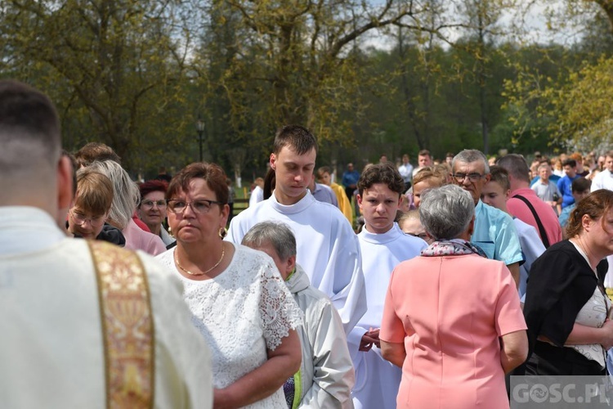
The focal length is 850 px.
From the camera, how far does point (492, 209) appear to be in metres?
5.68

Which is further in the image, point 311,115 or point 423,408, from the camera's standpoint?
point 311,115

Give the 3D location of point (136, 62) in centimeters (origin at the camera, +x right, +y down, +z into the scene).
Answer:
(-445, -370, 2222)

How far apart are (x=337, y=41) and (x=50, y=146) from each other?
1948cm

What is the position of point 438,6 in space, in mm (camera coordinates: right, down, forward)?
(3220, -4836, 20766)

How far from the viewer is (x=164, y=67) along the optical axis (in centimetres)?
2195

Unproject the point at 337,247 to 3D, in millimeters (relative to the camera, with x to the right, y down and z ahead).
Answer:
(186, 254, 5039)

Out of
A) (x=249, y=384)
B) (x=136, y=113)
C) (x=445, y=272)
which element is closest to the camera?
(x=249, y=384)

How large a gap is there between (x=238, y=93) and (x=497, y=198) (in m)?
15.6

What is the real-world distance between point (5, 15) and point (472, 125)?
4633 centimetres

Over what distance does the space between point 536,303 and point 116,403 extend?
339cm

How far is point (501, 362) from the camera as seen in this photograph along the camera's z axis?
398 centimetres

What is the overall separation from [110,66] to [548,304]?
63.0 feet

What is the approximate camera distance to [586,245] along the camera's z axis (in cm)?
478

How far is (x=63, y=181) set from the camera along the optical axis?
6.20ft

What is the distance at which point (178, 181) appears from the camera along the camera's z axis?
3.55 m

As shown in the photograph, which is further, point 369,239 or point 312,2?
point 312,2

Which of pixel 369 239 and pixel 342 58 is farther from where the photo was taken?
pixel 342 58

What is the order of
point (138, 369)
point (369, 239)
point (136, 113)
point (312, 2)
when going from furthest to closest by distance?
point (136, 113)
point (312, 2)
point (369, 239)
point (138, 369)

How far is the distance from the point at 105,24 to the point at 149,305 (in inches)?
824

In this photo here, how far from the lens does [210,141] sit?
57344 mm

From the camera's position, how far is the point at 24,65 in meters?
21.1

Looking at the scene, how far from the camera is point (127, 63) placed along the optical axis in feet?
74.4
